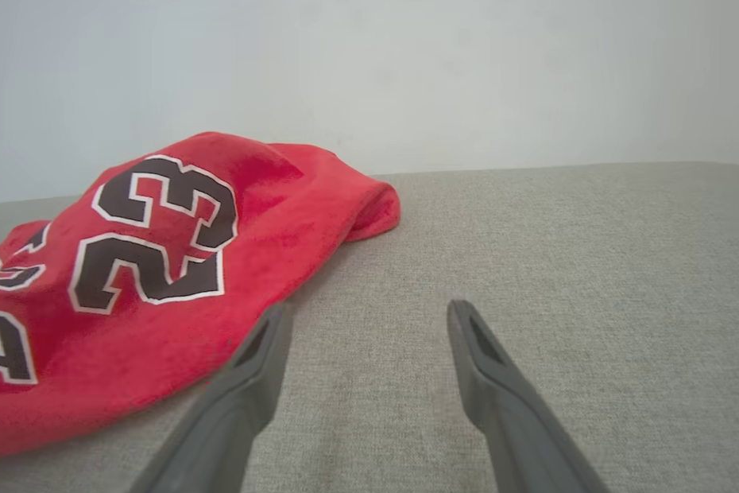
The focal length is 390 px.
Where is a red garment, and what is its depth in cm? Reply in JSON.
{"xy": [43, 346], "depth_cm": 16.2}
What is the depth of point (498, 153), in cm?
53.2
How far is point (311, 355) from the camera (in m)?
0.20
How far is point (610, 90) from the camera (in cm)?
47.5
